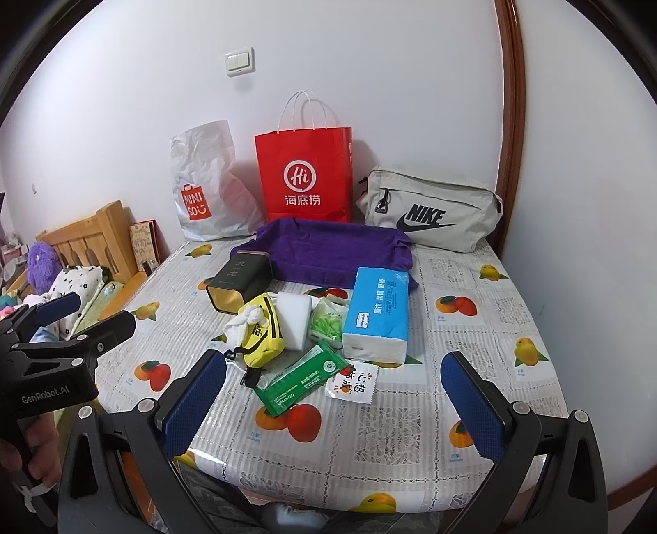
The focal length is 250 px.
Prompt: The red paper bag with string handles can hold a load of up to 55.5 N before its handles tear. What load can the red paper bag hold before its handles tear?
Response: 55.5 N

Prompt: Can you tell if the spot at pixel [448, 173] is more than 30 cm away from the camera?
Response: Yes

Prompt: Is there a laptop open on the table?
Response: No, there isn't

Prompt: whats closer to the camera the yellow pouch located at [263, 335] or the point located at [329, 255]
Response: yellow pouch

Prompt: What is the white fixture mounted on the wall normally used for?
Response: Switching lights on and off

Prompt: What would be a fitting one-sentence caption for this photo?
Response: Bags, cloth and small packages sit on a fruit-patterned tablecloth in front of a robot gripper.

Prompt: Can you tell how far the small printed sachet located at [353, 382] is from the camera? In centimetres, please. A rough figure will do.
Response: 32

